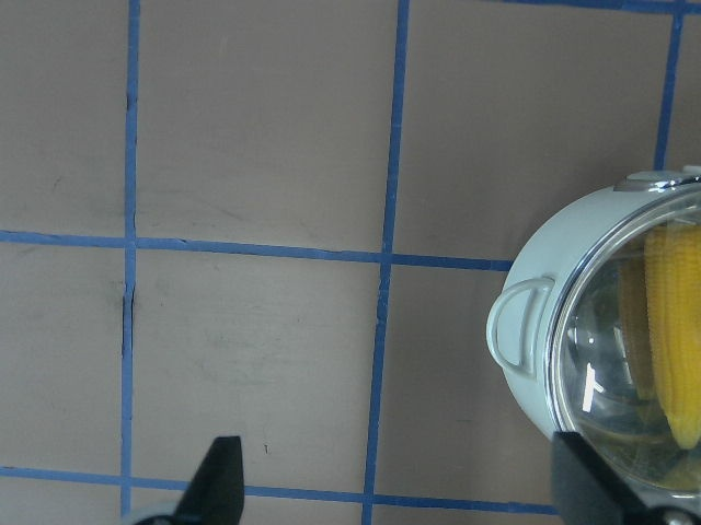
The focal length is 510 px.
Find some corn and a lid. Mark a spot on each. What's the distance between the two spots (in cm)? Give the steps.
Corn: at (631, 268), depth ≈ 42.2 cm
Lid: at (624, 366), depth ≈ 43.3 cm
Gap across the image ≈ 8.5 cm
Depth gap = 43.3 - 42.2 = 1.1 cm
Straight-line distance = sqrt(gap across the image^2 + depth gap^2) = sqrt(8.5^2 + 1.1^2) = 8.6 cm
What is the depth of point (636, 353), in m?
0.432
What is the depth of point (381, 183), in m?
0.465
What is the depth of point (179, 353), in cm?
48.4
